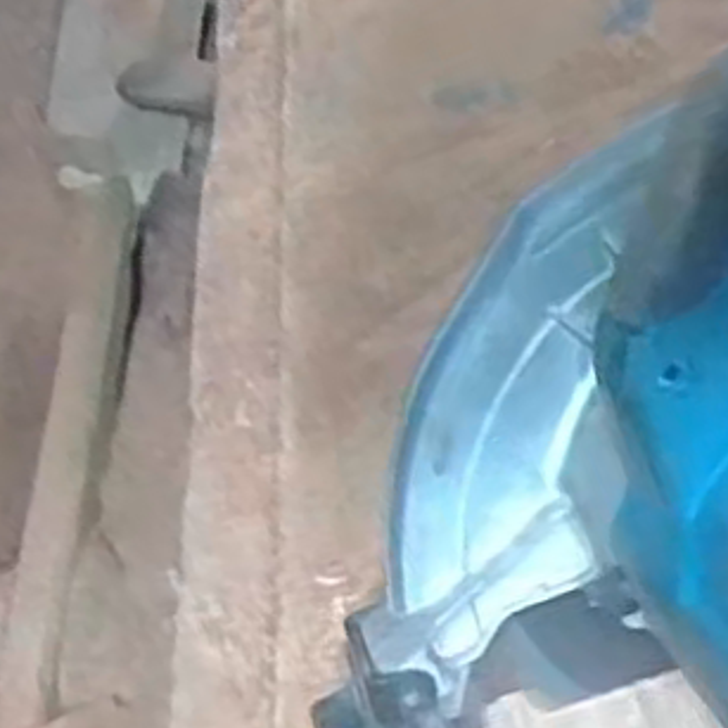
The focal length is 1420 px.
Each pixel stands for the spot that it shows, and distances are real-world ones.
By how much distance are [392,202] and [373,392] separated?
10.7cm

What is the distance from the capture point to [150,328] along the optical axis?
111.9 centimetres

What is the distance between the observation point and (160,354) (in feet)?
3.563

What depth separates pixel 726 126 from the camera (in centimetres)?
30.8

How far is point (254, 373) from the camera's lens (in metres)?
0.666

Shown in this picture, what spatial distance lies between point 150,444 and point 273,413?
33.4 centimetres

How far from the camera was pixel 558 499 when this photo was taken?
0.401m

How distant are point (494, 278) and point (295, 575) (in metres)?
0.259

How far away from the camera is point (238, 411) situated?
66.2 cm

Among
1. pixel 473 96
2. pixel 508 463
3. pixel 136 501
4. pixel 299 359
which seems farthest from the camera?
pixel 136 501

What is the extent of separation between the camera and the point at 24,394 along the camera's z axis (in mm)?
1664

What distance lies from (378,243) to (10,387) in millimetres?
1052

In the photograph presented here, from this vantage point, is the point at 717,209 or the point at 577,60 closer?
the point at 717,209

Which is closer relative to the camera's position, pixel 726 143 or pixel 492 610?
pixel 726 143

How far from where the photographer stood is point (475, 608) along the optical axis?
1.334ft

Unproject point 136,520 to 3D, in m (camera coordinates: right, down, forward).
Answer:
(-0.144, 0.098, 0.918)

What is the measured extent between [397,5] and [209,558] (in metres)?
0.322

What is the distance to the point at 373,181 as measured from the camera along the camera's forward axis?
0.712m

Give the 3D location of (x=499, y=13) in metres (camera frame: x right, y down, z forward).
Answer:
(0.073, -0.190, 0.759)

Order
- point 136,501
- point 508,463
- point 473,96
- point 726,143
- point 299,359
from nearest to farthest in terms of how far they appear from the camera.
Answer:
point 726,143 → point 508,463 → point 299,359 → point 473,96 → point 136,501

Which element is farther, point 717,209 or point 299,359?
point 299,359

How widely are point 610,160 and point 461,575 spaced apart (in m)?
0.122

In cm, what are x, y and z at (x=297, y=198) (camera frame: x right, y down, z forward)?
(-3.3, -8.3, 71.3)
